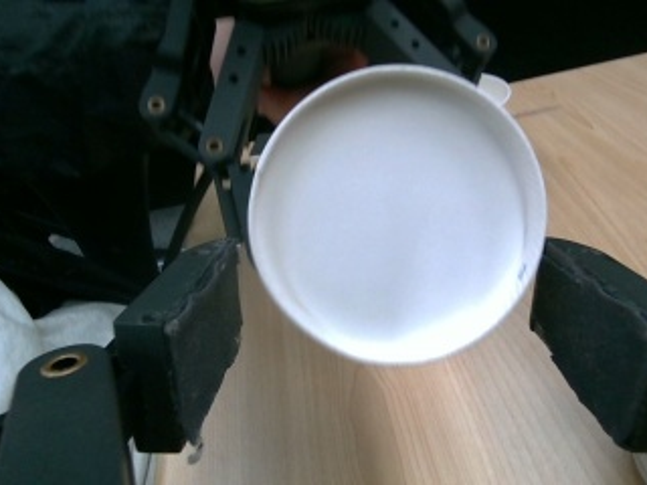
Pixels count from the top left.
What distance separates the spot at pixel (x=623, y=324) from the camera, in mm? It's 67 mm away.
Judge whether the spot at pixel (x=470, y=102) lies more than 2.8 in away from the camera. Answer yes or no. yes
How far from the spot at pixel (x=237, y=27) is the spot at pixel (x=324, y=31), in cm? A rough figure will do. The distance is about 3 cm.
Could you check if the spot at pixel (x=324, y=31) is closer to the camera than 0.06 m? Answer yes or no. no
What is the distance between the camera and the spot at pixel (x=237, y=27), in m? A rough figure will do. Estimated at 0.15 m.
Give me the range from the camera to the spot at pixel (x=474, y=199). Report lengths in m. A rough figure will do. 0.11 m.
